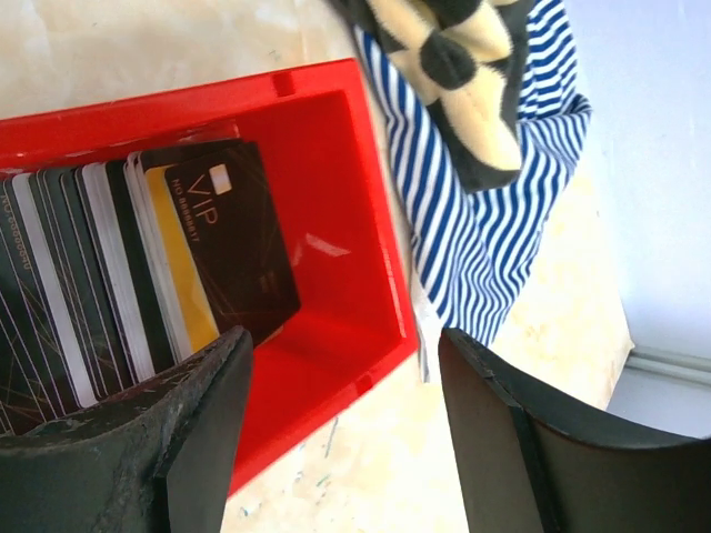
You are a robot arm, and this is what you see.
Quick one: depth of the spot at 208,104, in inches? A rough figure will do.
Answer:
5in
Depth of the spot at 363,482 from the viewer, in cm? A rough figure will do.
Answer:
31cm
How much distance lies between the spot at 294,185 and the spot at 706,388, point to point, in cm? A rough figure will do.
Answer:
66cm
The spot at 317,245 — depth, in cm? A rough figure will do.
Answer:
21cm
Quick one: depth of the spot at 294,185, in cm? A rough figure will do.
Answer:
20cm
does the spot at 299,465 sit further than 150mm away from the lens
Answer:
Yes
